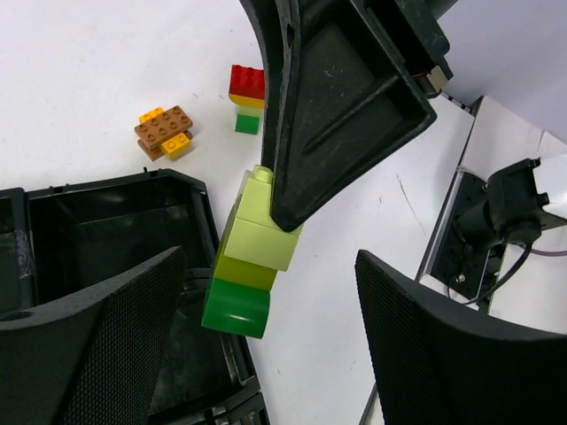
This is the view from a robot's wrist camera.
The distance from the fingertips to the black tray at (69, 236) is 13.0 inches.
The approach-axis offset between the TCP and the green brick at (246, 124) is 12.8 inches.
The orange-brown lego at (174, 121) lies ahead of the gripper tips, along the gripper axis, by 11.0 inches.
Centering the tool tip on the green brick at (246, 124) calls for a sideways translation of 1.9 inches left.
In the photo, the orange-brown lego at (174, 121) is found to the left of the gripper.
